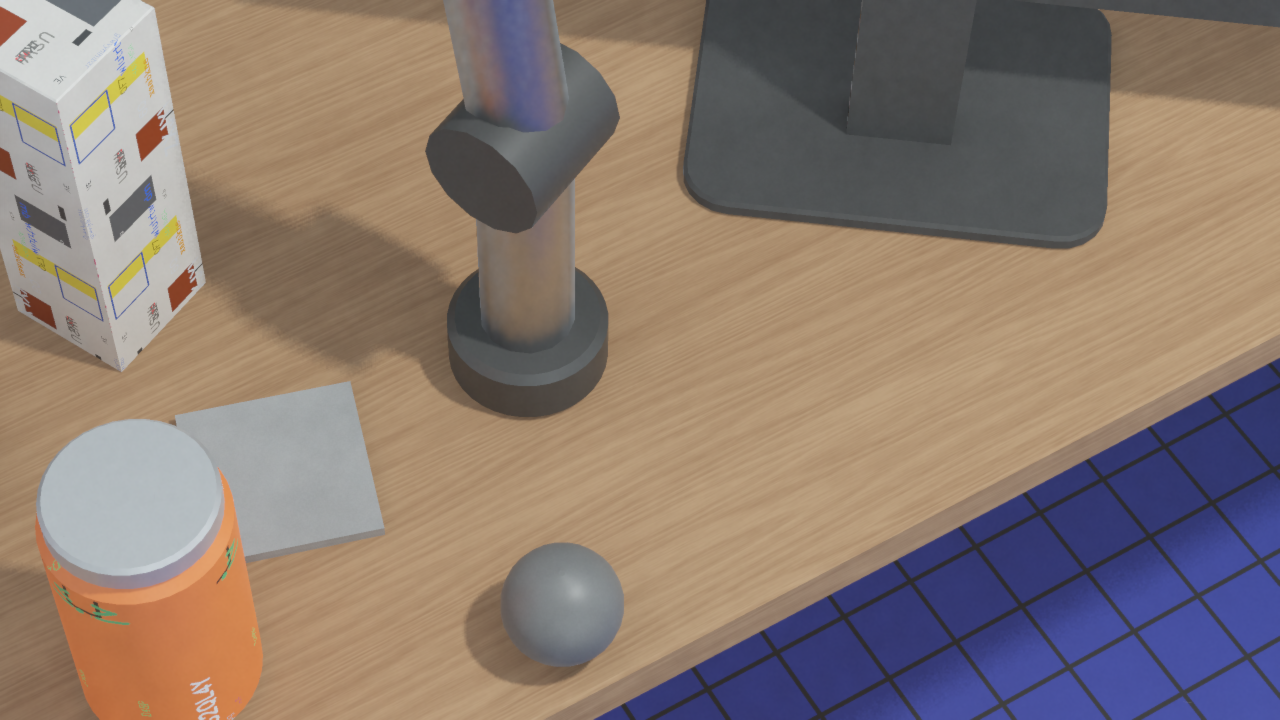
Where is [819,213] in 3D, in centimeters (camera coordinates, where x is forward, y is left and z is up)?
(140.6, -9.2, 7.5)

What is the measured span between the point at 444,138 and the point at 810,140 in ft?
0.963

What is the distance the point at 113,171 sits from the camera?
4.107 feet

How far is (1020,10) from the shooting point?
148.7 cm

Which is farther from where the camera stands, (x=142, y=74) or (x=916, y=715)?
(x=916, y=715)

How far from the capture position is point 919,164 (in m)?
1.424

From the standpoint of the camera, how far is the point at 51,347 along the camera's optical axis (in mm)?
1360

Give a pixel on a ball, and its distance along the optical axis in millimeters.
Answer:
(562, 604), 1222 millimeters

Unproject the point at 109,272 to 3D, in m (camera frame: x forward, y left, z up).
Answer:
(1.293, 0.250, 0.041)

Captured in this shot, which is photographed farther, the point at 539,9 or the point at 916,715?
the point at 916,715

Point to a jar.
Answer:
(149, 574)

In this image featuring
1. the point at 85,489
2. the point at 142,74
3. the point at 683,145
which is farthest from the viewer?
the point at 683,145

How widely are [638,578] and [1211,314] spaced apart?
1.081 feet

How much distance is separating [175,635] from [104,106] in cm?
24.1

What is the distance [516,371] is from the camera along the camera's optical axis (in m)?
1.315

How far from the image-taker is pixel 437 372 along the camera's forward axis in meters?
1.356

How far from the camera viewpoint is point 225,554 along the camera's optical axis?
1.145 meters

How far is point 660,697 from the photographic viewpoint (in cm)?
199.1

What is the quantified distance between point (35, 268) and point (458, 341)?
207mm
